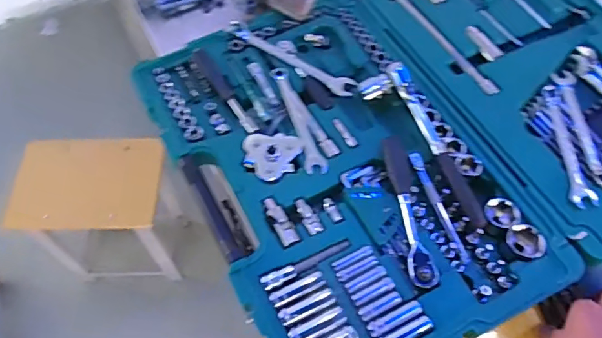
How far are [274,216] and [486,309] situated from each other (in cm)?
26.5

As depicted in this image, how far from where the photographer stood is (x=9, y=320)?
47.29 inches

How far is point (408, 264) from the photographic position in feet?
1.811

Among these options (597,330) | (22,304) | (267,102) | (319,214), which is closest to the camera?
(597,330)

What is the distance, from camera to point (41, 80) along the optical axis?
1985 mm

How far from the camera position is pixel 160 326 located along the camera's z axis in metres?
1.367

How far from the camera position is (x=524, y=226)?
0.570m

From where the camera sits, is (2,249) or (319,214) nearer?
(319,214)

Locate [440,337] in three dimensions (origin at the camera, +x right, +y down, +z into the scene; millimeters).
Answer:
(149, 181, 516)

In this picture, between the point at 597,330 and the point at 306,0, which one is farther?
the point at 306,0

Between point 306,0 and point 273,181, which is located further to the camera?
point 306,0

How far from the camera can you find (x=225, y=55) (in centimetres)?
71.9

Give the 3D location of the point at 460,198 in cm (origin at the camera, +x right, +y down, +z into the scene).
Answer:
(19.3, 3.7, 59.7)

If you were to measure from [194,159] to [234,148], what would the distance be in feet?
0.184

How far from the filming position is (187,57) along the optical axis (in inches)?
28.40

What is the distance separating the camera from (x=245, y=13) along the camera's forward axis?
82.7cm

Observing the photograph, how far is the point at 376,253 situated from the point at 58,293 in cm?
108.1

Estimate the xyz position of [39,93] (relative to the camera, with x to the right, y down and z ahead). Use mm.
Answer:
(-1102, -318, 2001)

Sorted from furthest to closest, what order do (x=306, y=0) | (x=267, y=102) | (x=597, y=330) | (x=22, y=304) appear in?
(x=22, y=304) > (x=306, y=0) > (x=267, y=102) > (x=597, y=330)

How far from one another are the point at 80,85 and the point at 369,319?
1.828m

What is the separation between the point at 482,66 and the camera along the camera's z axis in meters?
0.724

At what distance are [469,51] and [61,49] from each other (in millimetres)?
1706

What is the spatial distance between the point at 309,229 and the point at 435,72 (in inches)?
11.85
